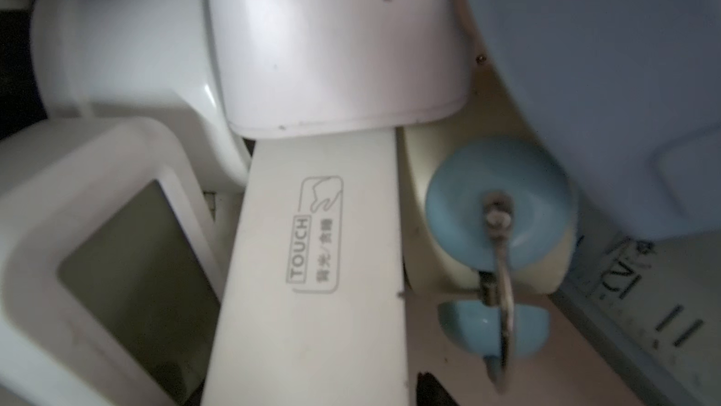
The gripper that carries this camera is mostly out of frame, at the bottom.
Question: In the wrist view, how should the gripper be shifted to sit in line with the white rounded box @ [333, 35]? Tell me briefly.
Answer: Adjust 2mm right and 90mm up.

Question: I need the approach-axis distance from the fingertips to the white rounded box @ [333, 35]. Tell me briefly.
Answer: Around 7mm forward.

